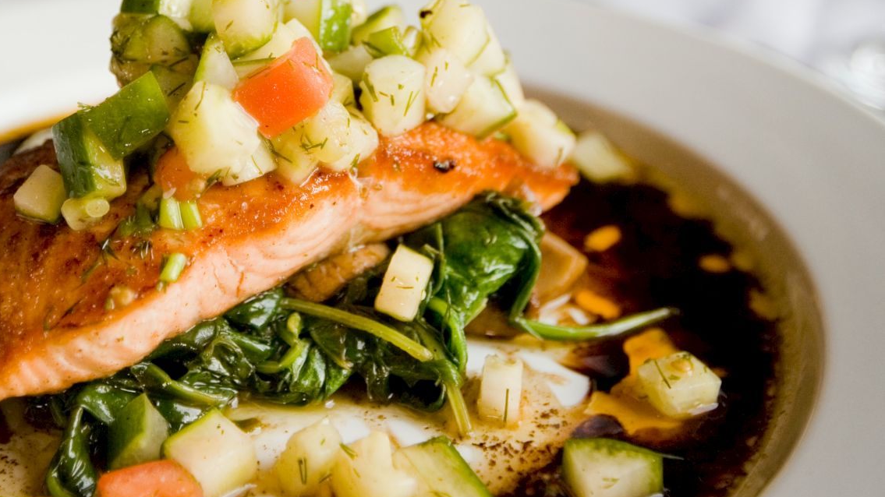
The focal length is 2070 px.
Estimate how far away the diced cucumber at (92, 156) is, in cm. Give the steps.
Edge pixels: (80, 110), (107, 199)
Real size ≈ 2.2 cm
Size in the image = √((107 - 80)² + (199 - 110)²) = 93 px
Depth = focal length · real size / size in the image = 2070 · 2.2 / 93 = 49.0 cm
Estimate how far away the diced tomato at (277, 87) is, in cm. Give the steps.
Edge pixels: (247, 112), (321, 57)
Real size ≈ 2.2 cm
Size in the image = √((321 - 247)² + (112 - 57)²) = 92 px
Depth = focal length · real size / size in the image = 2070 · 2.2 / 92 = 49.5 cm
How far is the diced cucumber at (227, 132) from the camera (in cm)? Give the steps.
Edge pixels: (197, 81), (253, 179)
Real size ≈ 2.6 cm
Size in the image = √((253 - 197)² + (179 - 81)²) = 113 px
Depth = focal length · real size / size in the image = 2070 · 2.6 / 113 = 47.6 cm
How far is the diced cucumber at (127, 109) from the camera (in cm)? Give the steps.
Edge pixels: (99, 140), (166, 97)
Real size ≈ 1.9 cm
Size in the image = √((166 - 99)² + (140 - 97)²) = 80 px
Depth = focal length · real size / size in the image = 2070 · 1.9 / 80 = 49.2 cm
